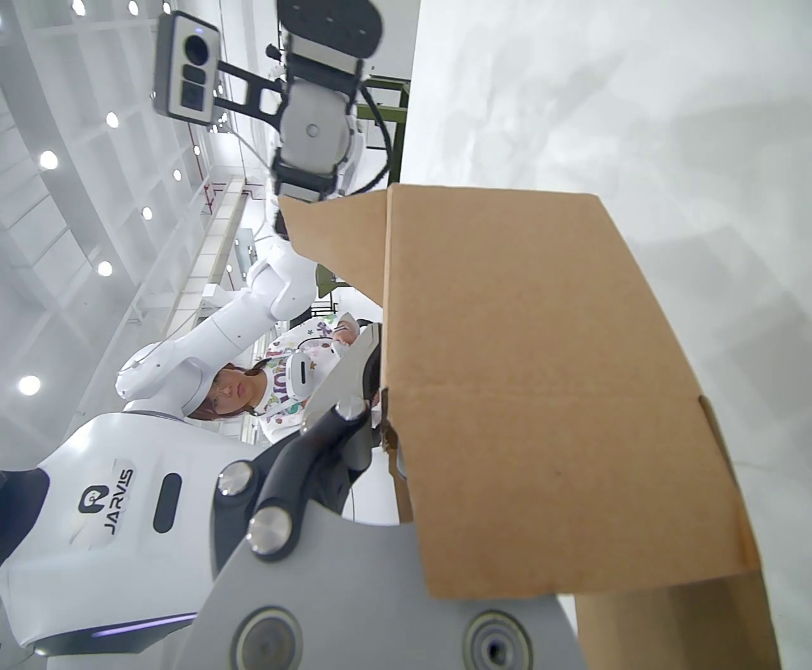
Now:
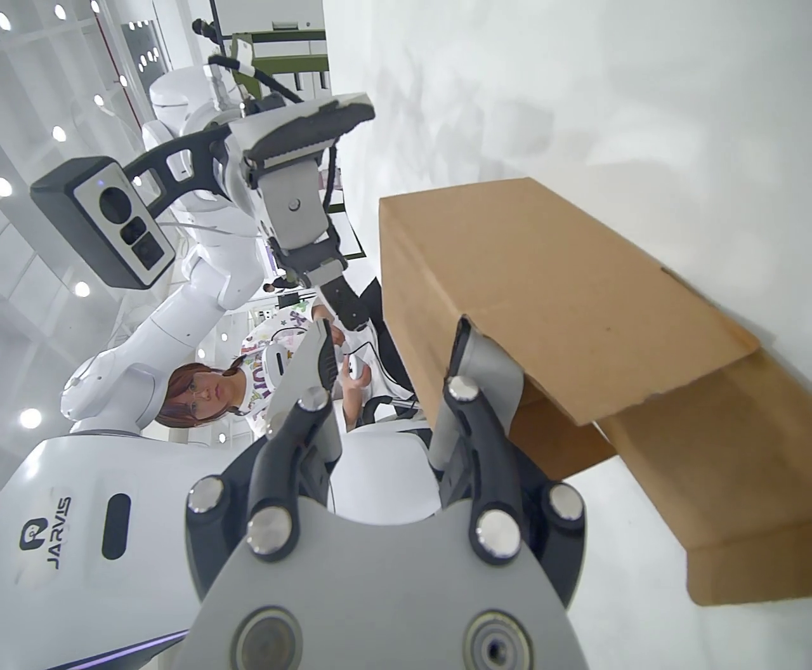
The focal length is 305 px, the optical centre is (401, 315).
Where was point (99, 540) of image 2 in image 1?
[152, 513]
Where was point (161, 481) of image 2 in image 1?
[208, 467]
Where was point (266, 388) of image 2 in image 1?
[285, 393]
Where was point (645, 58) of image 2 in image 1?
[679, 235]
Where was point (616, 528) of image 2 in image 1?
hidden
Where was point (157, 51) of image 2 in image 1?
hidden
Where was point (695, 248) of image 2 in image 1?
[694, 354]
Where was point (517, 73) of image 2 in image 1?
hidden
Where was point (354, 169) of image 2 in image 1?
hidden
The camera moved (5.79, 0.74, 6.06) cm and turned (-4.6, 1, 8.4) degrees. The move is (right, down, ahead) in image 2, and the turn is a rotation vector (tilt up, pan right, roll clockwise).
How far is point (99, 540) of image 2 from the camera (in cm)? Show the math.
Match in image 1: (152, 513)
Lens distortion: too large to triangulate
Estimated depth ≈ 28.2 cm
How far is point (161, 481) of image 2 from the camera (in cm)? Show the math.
Match in image 1: (208, 467)
Lens distortion: too large to triangulate
Estimated depth ≈ 35.7 cm
